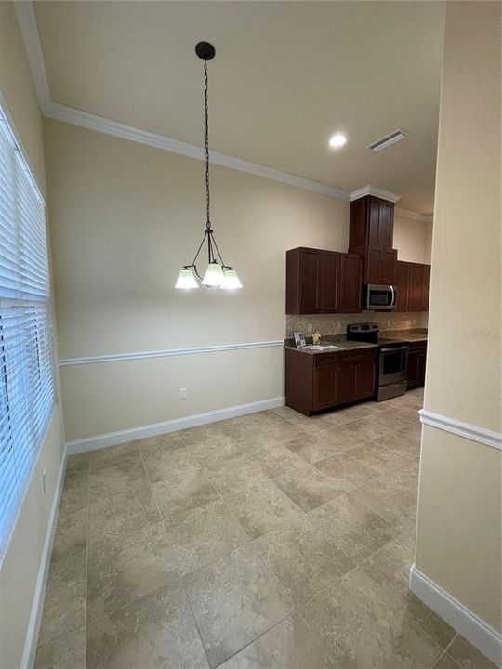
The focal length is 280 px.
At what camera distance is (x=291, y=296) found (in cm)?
391

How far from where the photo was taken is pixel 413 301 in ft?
16.5

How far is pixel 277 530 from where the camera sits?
1854 millimetres

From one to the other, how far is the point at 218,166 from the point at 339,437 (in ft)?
11.4

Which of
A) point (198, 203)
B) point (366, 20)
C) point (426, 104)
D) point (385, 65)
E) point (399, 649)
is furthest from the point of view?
point (198, 203)

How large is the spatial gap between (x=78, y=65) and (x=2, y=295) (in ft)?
6.78

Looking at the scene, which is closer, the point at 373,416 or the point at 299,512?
the point at 299,512

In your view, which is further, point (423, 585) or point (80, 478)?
point (80, 478)

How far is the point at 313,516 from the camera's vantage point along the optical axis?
1968 millimetres

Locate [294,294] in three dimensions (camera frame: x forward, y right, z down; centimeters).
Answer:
(386, 60, -56)

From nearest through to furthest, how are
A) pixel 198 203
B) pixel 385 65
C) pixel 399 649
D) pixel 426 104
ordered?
pixel 399 649, pixel 385 65, pixel 426 104, pixel 198 203

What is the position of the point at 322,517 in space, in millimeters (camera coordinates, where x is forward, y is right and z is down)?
(1960, 503, 1292)

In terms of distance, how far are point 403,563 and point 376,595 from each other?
0.30 metres

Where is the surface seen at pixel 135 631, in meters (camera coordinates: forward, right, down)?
(1.29, -0.54, 1.38)

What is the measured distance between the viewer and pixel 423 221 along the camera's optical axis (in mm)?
5676

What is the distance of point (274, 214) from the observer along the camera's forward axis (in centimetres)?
379

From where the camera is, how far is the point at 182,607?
54.8 inches

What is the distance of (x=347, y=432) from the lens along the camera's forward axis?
10.6 ft

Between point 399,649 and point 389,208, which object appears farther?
point 389,208

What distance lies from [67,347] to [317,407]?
2.94 meters

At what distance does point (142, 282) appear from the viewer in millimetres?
2998

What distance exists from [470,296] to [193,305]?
8.82 feet

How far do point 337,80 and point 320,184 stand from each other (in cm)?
191
